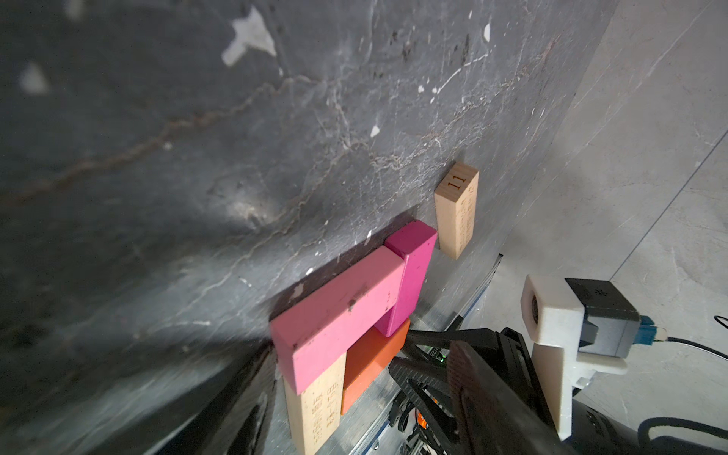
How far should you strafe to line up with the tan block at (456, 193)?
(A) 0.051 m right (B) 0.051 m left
(A)

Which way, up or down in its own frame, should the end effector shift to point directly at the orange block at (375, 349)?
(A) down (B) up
(A)

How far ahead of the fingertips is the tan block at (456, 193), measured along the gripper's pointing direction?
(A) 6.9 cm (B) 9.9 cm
(A)

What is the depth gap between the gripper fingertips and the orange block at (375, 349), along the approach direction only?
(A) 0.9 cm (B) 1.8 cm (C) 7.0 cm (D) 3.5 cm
(D)

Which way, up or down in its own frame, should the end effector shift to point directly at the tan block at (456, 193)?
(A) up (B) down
(A)

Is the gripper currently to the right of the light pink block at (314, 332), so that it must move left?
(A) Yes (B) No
(A)

